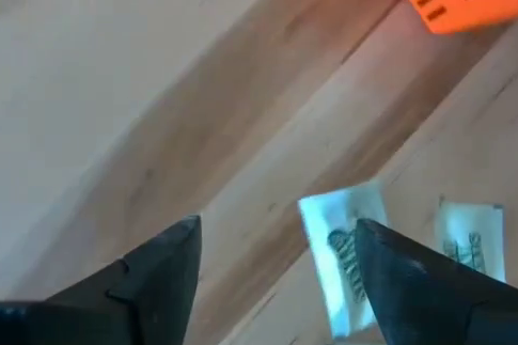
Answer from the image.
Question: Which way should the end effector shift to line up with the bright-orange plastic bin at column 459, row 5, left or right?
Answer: Right.

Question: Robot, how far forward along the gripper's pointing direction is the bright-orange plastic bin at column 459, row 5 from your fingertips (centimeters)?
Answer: 4.0 cm.

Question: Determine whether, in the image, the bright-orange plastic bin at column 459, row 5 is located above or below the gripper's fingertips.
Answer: Above.

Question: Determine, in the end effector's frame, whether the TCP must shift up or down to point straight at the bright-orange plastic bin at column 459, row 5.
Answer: Up.

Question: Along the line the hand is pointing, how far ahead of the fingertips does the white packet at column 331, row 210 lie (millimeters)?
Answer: 37 mm.

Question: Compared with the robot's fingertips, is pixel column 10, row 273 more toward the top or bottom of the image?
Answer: Bottom.

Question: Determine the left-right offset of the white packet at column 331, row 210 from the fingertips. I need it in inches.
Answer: 0.9 in to the right.

